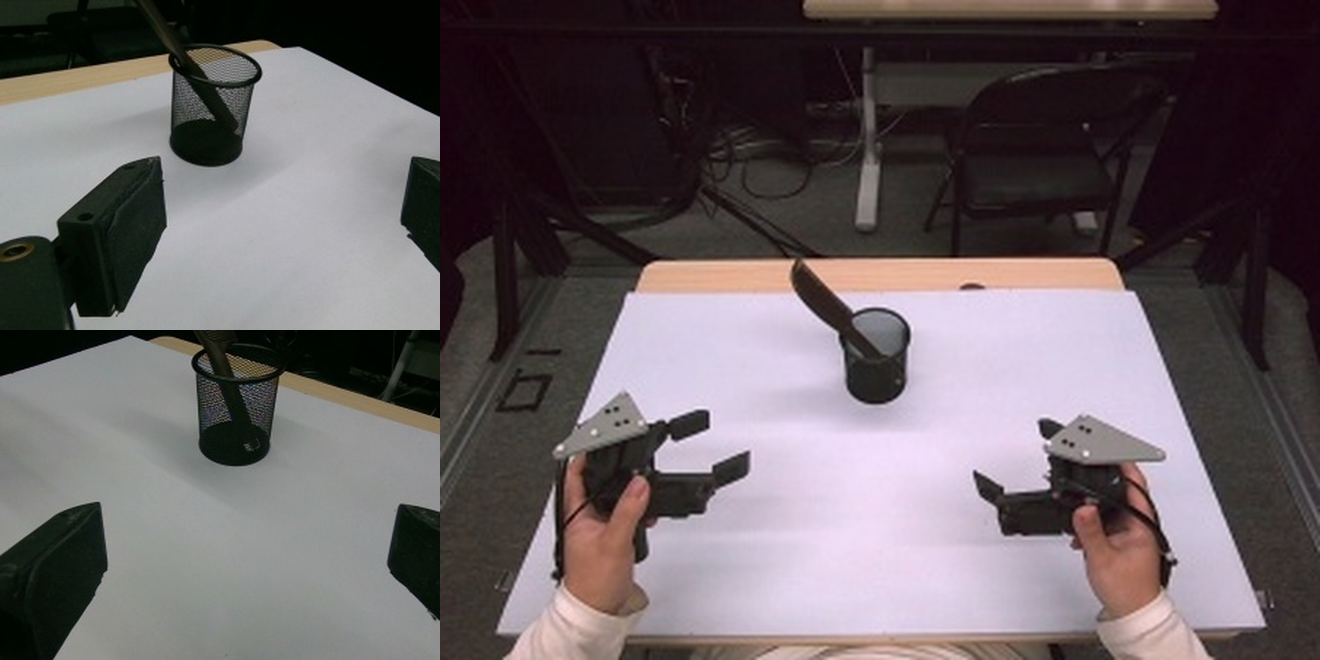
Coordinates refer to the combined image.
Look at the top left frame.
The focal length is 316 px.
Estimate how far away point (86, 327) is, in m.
0.200
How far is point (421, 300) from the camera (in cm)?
26.8
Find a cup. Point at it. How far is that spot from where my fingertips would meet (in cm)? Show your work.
Where the fingertips would meet: pixel (292, 180), depth ≈ 11.2 cm
Cup: pixel (214, 109), depth ≈ 29.5 cm
Ahead = object depth - fingertip depth = 29.5 - 11.2 = 18.3 cm
Right of the fingertips ≈ -5.7 cm
Down from the fingertips ≈ -6.2 cm
Straight-line distance = √(ahead² + right² + down²) = √(18.3² + (-5.7)² + (-6.2)²) = 20.1 cm
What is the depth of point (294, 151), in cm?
39.2
